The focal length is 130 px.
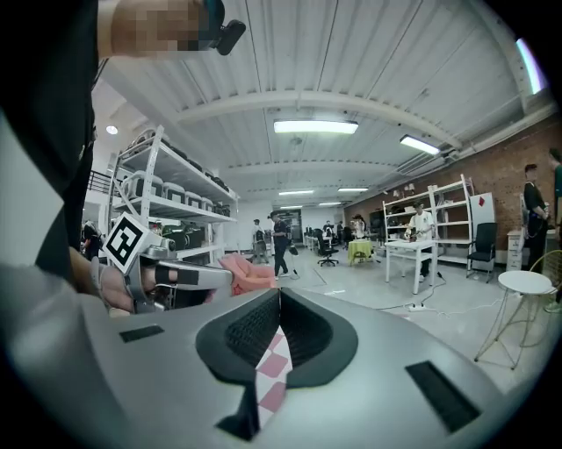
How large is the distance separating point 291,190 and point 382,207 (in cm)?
361.3

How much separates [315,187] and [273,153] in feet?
8.060

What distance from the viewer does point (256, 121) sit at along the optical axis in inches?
71.08

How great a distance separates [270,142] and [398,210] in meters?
4.525

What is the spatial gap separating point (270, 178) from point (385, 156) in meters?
3.411

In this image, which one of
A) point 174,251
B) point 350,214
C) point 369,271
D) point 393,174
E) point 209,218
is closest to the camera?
point 174,251

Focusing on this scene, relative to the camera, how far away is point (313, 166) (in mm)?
3286

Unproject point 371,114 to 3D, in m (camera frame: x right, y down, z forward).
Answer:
(1.343, -1.632, 1.408)

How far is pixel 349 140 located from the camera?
7.634 feet

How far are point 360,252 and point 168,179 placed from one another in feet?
13.566

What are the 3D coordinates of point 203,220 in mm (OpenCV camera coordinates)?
(-1296, -54, 2038)

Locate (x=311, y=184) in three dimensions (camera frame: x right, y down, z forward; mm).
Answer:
(1132, -1456, 4746)

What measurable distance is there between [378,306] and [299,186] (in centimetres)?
420.3

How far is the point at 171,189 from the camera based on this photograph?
1042mm

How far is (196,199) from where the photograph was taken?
1.439m

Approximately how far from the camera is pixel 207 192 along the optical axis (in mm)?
1954

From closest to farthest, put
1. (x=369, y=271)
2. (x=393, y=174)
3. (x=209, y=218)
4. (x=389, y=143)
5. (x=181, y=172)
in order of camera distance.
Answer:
1. (x=181, y=172)
2. (x=209, y=218)
3. (x=389, y=143)
4. (x=369, y=271)
5. (x=393, y=174)

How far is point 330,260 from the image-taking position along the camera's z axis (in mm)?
3860

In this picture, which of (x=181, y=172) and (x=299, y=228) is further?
(x=299, y=228)

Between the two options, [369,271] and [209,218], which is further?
[369,271]

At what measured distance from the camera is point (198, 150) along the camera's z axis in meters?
2.307

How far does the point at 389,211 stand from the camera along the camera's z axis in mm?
4027

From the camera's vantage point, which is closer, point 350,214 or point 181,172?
point 181,172
